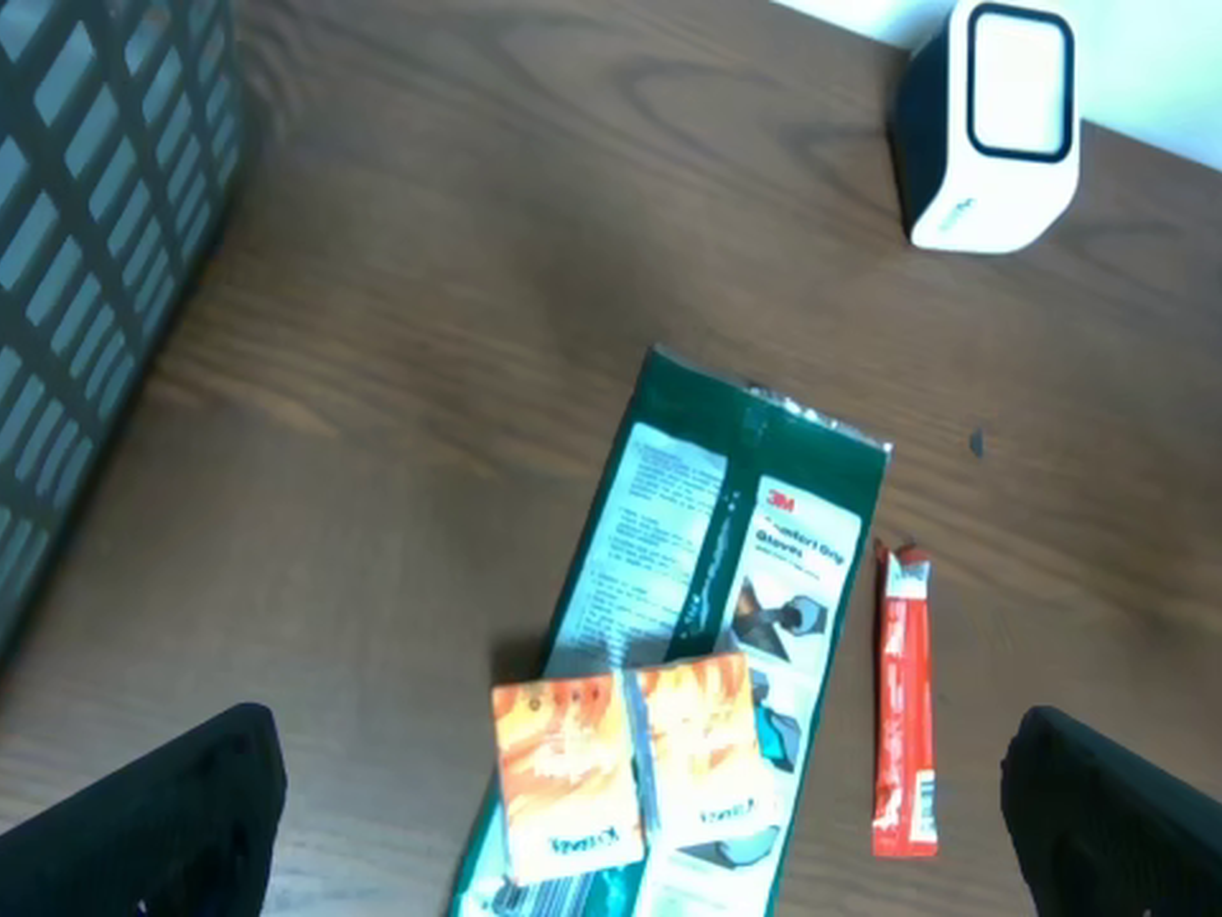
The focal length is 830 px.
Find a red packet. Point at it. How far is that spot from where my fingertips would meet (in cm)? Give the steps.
Where the fingertips would meet: pixel (630, 753), depth: about 9.5 cm
Red packet: pixel (905, 773), depth: about 39.8 cm
Ahead = object depth - fingertip depth = 39.8 - 9.5 = 30.3 cm
Right of the fingertips: about 12.9 cm
Down from the fingertips: about 11.7 cm
Total distance = sqrt(ahead^2 + right^2 + down^2) = sqrt(30.3^2 + 12.9^2 + 11.7^2) = 34.9 cm
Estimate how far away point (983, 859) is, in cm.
40.6
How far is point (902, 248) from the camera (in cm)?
50.3
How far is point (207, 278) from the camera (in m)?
0.39
